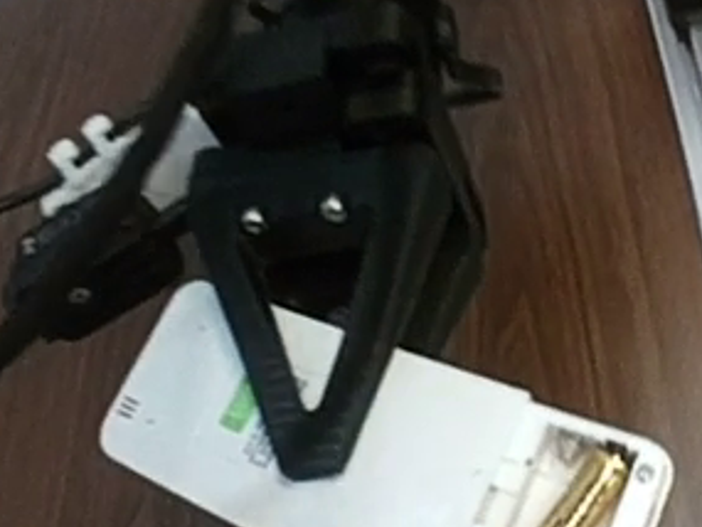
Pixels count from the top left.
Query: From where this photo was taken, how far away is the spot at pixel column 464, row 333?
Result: 0.369 m
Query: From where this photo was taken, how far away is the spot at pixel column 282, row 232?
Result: 0.205 m
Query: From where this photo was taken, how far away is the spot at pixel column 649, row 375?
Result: 0.327 m
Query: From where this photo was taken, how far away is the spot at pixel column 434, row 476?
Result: 0.177 m
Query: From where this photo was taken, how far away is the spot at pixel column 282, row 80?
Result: 0.193 m
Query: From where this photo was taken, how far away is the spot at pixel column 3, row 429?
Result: 0.439 m
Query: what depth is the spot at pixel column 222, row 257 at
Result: 0.204 m
